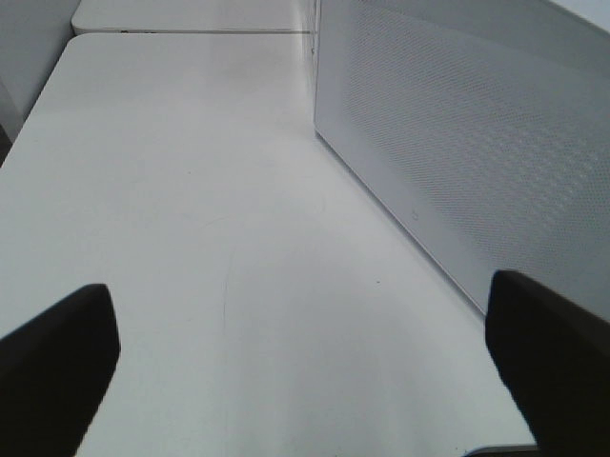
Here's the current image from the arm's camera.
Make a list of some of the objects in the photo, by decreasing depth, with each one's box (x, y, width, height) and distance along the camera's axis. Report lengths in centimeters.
gray metal panel: [0, 0, 79, 121]; 59.7 cm
gray metal panel: [315, 0, 295, 319]; 31.7 cm

